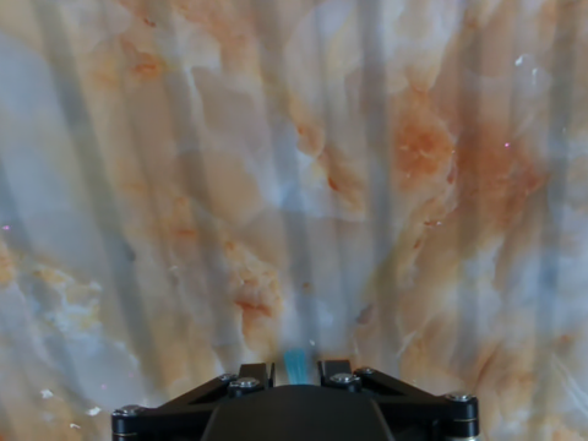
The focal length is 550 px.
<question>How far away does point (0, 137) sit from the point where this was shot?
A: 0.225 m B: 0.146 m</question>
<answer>A</answer>
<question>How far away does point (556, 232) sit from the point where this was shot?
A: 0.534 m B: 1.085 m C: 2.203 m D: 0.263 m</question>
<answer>D</answer>
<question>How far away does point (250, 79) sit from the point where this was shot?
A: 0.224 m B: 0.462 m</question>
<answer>A</answer>
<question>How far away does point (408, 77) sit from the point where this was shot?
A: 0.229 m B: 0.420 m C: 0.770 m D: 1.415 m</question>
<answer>A</answer>
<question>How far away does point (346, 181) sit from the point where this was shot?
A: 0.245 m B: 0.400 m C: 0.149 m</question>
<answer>A</answer>
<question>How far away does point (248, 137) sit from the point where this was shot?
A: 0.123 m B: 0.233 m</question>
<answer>B</answer>
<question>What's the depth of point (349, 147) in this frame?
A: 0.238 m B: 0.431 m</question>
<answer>A</answer>
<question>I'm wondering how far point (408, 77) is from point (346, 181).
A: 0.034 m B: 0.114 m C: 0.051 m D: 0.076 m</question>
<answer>C</answer>
